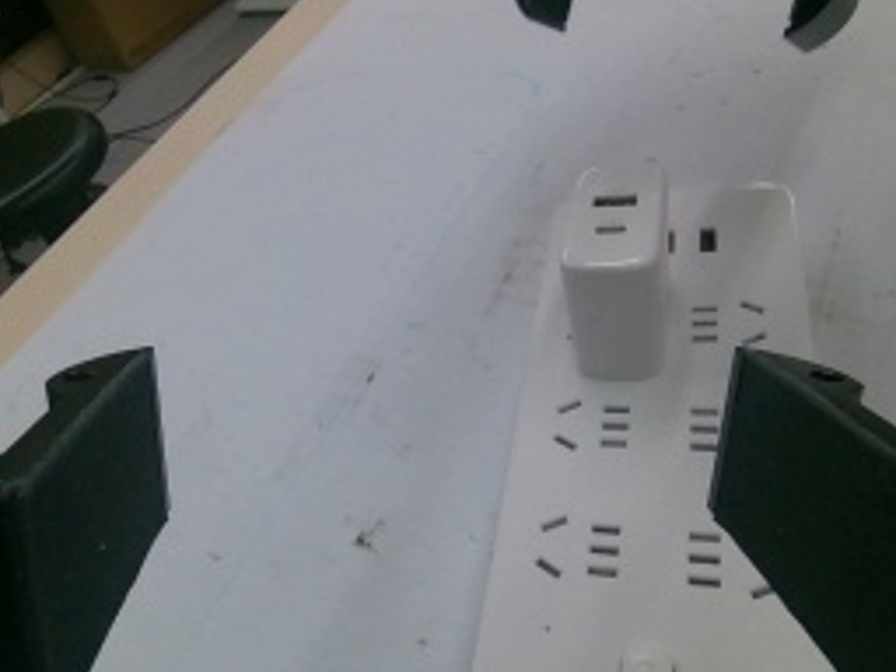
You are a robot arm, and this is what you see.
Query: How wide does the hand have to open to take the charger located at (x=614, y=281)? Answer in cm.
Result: ~2.7 cm.
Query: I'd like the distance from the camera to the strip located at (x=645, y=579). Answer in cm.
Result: ~19.8 cm.
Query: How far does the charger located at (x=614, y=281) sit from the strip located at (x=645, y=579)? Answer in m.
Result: ~0.081 m.
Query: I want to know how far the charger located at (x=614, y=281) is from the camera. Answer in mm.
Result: ~212 mm.
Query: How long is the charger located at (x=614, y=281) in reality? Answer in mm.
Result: ~63 mm.
